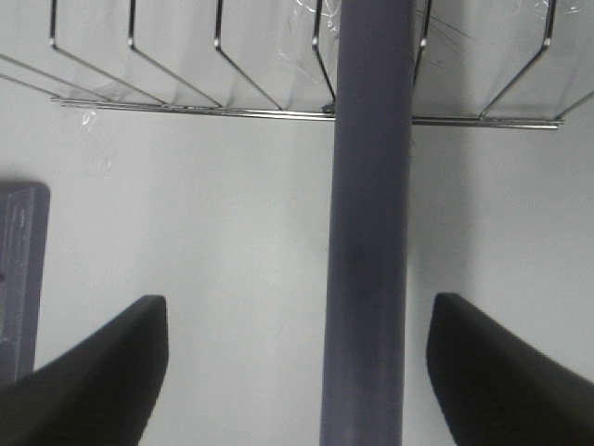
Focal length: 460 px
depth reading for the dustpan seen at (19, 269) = 32.5cm
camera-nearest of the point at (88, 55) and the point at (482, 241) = the point at (482, 241)
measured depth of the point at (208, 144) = 28.9cm
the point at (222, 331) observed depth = 29.4cm
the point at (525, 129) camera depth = 24.6cm
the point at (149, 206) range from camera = 30.0cm
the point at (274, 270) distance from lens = 28.3cm
